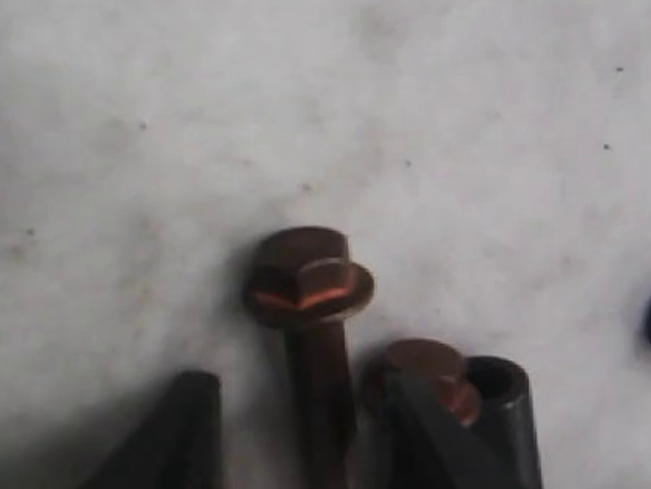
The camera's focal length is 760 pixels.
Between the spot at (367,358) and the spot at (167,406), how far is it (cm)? 4.4
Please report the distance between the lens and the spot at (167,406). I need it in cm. 10.2
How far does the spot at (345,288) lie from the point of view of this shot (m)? 0.112
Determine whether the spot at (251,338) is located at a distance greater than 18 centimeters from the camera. no
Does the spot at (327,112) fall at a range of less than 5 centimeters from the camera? no
